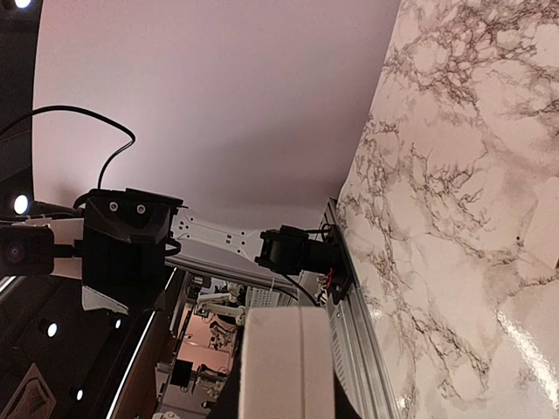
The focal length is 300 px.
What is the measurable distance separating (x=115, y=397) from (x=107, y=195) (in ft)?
16.138

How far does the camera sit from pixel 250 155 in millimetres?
713

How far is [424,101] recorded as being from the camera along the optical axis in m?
0.359

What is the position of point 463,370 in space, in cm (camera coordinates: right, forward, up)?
(15.4, 18.4, -13.2)

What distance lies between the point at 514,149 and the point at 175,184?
72.2cm

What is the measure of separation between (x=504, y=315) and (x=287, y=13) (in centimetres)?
66.8

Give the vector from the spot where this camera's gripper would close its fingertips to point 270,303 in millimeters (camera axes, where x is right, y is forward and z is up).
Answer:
(-10, 984, -304)

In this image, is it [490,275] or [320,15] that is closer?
[490,275]

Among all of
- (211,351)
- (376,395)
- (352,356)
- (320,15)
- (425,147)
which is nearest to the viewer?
(376,395)

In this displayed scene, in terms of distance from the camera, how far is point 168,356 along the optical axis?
4.211m

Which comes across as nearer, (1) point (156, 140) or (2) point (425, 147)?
(2) point (425, 147)

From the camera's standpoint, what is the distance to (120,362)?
3937mm

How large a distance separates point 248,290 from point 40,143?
992 mm

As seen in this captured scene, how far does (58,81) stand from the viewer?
2.100ft

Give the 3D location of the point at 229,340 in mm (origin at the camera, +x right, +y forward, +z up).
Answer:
(-572, 3694, -1751)

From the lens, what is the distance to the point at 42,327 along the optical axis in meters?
2.543

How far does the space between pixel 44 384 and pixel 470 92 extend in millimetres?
3979

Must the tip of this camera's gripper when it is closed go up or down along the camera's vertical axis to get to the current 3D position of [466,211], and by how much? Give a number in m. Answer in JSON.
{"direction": "up", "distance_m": 0.047}

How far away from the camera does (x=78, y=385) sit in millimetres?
3059

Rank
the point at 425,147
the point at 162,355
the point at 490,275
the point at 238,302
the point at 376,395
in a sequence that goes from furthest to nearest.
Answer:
1. the point at 162,355
2. the point at 238,302
3. the point at 425,147
4. the point at 376,395
5. the point at 490,275

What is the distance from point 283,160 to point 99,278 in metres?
0.562

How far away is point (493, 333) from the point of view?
168 mm

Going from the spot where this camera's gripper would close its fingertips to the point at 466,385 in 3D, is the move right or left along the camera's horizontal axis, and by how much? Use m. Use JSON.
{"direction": "right", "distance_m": 0.151}

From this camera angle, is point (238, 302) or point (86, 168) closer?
point (86, 168)

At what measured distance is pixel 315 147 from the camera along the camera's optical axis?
2.279 feet

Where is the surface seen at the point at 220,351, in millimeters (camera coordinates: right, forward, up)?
(-677, 3580, -1873)

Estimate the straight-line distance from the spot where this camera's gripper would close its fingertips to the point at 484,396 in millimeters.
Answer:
185
